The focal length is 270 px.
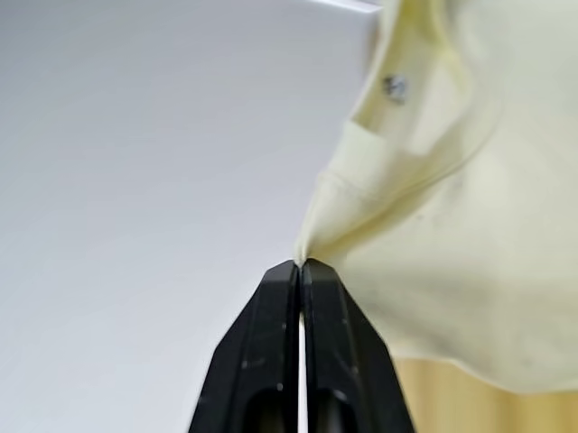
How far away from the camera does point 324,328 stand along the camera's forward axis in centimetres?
6.2

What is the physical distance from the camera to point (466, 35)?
184mm

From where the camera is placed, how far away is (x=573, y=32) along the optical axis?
179mm

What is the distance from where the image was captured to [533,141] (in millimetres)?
174

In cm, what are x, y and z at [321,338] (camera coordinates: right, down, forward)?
(0.6, 2.3, 6.0)

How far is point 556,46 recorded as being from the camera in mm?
182

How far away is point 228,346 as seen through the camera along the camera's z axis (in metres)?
0.060

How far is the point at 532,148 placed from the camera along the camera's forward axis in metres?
0.172

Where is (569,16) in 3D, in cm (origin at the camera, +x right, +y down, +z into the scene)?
(19.1, -15.1, 17.9)

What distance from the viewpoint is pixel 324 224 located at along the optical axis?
9.1 centimetres

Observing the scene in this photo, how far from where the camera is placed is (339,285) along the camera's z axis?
0.075 metres
